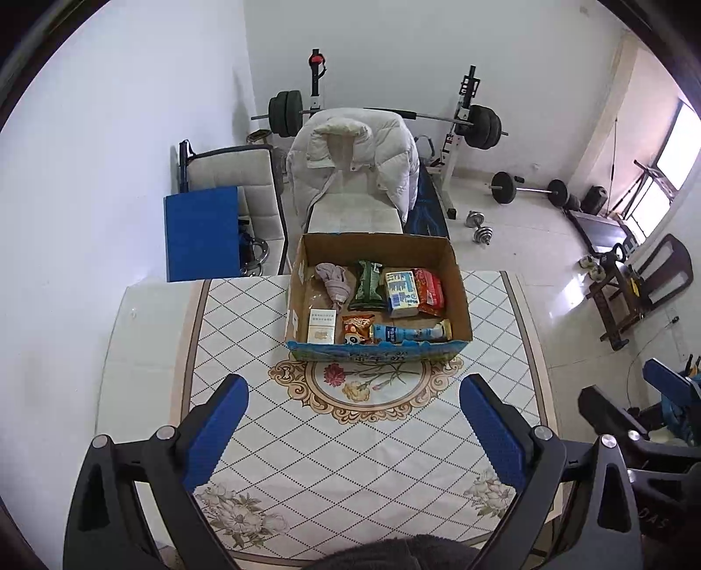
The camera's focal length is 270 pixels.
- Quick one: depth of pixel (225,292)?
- 61.7 cm
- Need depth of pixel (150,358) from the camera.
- 51.3 cm
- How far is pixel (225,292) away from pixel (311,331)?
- 25.4 cm
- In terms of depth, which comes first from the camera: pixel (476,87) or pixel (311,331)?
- Pixel (311,331)
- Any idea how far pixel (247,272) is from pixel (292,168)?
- 53.1 cm
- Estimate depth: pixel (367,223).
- 116.4 cm
